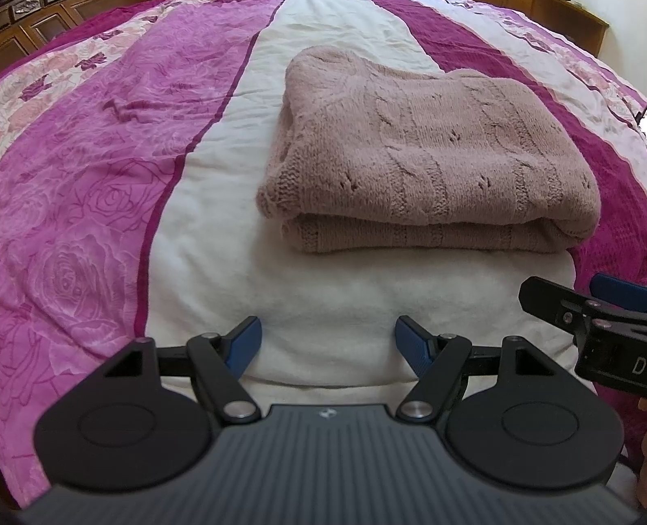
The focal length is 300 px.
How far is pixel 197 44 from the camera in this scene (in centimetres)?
43.6

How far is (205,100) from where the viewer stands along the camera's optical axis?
290mm

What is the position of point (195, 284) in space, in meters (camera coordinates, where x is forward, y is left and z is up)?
(0.157, 0.071, -0.013)

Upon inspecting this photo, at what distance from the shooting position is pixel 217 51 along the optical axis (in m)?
0.395

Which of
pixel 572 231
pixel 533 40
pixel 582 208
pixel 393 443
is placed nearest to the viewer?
pixel 393 443

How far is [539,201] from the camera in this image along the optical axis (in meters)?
0.133

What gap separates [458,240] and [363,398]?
0.101 metres

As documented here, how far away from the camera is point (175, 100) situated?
295mm

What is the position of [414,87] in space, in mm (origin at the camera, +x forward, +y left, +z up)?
(197, -69, 134)

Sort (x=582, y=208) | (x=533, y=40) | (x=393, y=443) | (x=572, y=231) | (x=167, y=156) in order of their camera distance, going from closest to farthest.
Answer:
(x=393, y=443) < (x=582, y=208) < (x=572, y=231) < (x=167, y=156) < (x=533, y=40)

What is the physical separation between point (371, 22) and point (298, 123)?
0.557 meters

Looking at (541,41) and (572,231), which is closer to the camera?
(572,231)

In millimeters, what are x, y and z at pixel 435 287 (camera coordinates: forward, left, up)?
(159, -62, -14)

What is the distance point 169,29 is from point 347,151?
2.379ft

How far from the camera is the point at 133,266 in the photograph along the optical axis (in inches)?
6.26

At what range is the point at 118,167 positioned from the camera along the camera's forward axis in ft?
0.662

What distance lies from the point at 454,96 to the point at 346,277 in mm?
157

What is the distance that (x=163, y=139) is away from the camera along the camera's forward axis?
227mm

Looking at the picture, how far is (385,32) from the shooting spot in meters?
0.435

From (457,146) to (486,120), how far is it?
4.1 centimetres

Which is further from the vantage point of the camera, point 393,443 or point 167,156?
point 167,156

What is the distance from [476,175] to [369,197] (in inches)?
2.39
